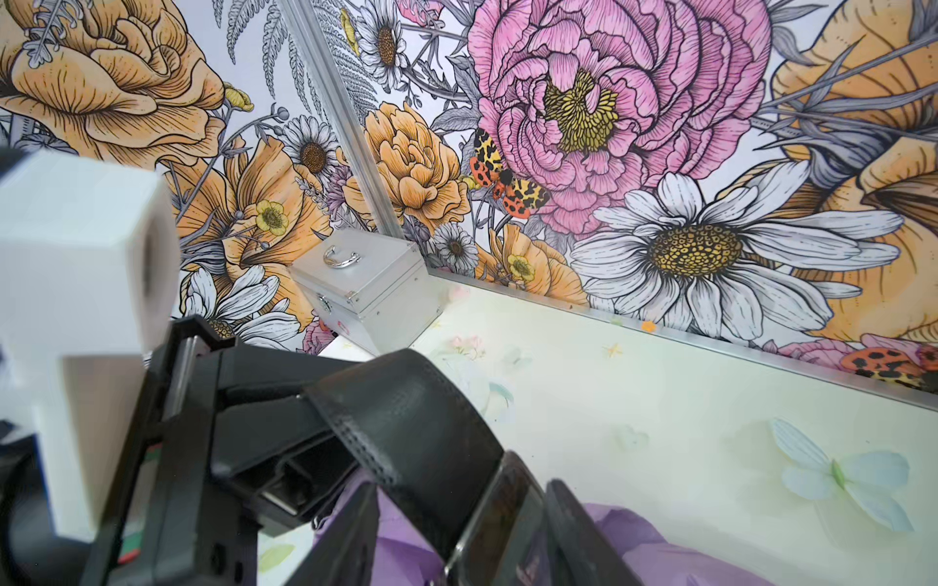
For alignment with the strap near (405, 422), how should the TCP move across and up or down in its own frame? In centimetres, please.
1.8 cm to the left / 1.1 cm up.
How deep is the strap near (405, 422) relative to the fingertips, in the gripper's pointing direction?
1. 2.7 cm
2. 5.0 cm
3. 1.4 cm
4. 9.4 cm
3.
